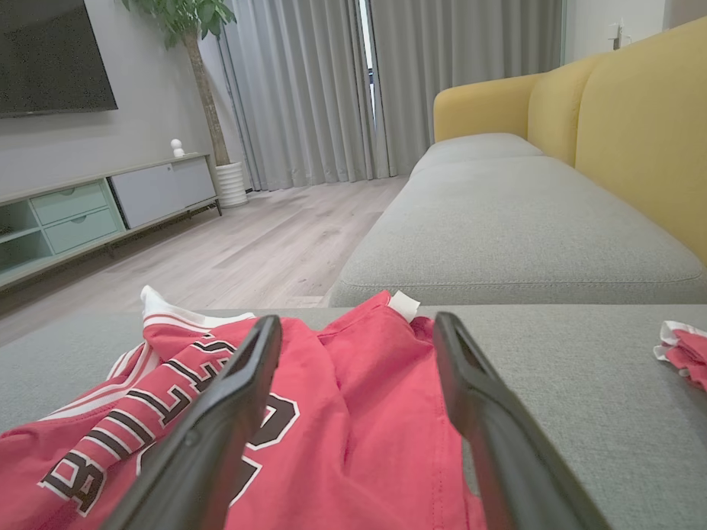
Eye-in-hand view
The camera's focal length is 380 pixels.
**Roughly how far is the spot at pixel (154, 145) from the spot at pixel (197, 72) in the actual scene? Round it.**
about 0.7 m

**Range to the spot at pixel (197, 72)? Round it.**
about 3.1 m

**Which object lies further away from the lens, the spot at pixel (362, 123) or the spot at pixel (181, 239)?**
the spot at pixel (362, 123)

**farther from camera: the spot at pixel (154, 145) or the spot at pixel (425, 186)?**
the spot at pixel (154, 145)

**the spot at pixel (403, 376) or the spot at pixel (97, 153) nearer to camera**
the spot at pixel (403, 376)

